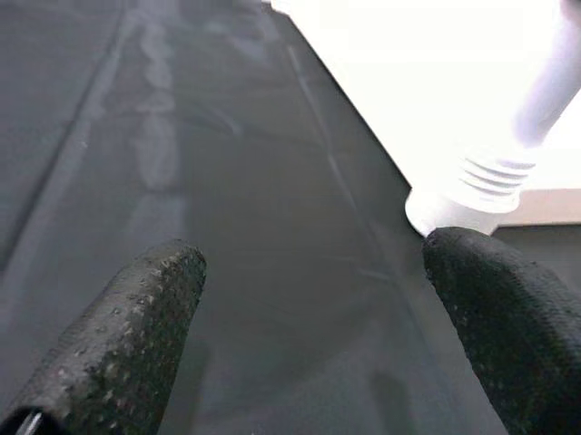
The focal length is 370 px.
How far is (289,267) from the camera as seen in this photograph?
21.7cm

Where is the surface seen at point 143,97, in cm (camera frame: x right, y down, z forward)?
(-13.0, -10.5, 32.0)

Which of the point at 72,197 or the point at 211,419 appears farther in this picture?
the point at 72,197

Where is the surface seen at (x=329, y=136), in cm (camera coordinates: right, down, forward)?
(3.3, -7.3, 33.4)

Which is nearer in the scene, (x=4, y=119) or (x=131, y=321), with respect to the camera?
(x=131, y=321)

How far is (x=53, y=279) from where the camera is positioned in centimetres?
18.2

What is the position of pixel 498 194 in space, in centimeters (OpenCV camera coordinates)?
(11.2, -1.3, 20.1)

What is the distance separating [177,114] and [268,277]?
17.9 cm

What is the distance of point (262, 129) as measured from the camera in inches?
12.63

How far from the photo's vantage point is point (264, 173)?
0.277 m

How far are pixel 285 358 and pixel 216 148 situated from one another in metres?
0.174

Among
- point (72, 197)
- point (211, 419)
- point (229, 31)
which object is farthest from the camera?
point (229, 31)

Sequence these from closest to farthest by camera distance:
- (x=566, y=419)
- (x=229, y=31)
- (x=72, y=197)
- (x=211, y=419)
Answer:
(x=566, y=419)
(x=211, y=419)
(x=72, y=197)
(x=229, y=31)

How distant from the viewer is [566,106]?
174mm

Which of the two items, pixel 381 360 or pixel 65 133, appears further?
pixel 65 133

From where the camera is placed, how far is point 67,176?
234 mm

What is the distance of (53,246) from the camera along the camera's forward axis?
195mm

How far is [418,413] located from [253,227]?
0.135 m

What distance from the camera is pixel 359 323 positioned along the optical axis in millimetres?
199

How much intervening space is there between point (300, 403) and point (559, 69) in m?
0.187

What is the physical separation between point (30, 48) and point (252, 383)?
370mm

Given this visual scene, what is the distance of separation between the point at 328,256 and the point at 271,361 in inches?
3.09

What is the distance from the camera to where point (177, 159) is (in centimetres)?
26.8
